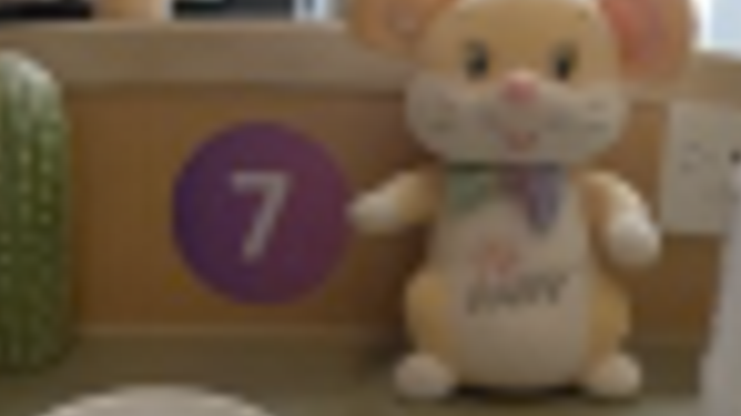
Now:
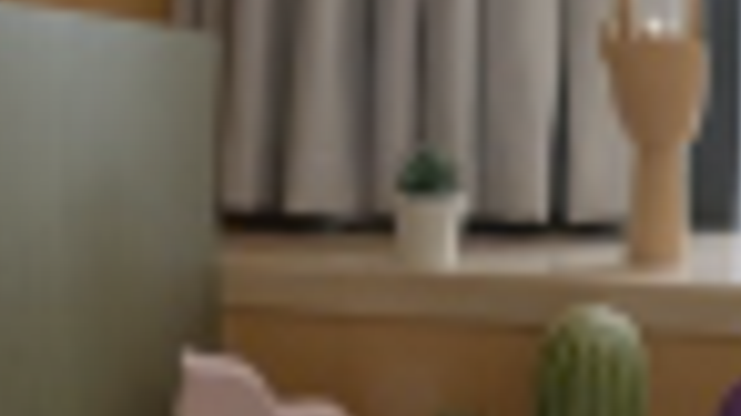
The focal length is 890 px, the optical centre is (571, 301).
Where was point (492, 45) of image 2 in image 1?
out of view
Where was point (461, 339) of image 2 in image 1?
out of view
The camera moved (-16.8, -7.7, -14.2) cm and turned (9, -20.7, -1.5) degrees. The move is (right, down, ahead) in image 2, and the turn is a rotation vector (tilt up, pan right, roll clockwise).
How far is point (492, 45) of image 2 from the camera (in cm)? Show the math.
Same point in image 1: out of view, so can't triangulate
Estimated depth ≈ 97.2 cm
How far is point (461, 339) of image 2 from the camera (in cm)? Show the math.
Same point in image 1: out of view, so can't triangulate
Estimated depth ≈ 74.1 cm
